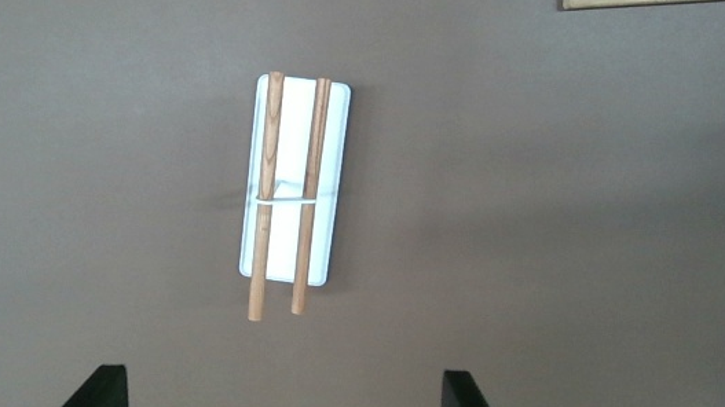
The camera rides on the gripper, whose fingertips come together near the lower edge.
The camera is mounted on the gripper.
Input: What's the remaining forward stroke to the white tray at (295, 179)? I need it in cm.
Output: About 40.9 cm along the axis.
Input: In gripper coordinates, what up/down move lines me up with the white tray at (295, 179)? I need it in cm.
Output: It's 4.7 cm up in the gripper's frame.
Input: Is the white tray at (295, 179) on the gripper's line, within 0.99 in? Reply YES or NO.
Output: NO
